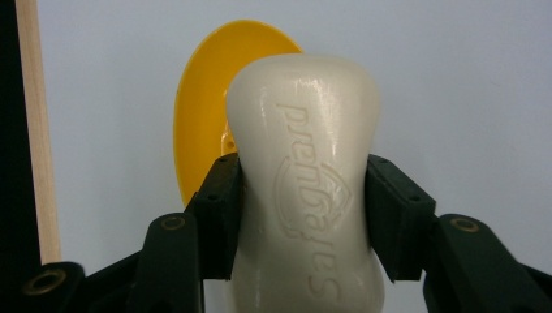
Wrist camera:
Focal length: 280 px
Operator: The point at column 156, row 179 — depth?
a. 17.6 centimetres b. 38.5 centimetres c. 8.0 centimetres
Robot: a
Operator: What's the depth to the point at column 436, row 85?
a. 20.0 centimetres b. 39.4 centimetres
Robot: a
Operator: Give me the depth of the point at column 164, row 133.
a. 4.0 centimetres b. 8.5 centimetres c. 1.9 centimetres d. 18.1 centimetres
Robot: d
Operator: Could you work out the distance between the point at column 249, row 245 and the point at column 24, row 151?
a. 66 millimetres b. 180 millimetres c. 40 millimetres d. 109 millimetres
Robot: b
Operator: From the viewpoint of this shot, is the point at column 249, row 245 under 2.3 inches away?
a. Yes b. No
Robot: b
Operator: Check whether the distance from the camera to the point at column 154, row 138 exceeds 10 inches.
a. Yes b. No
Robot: b
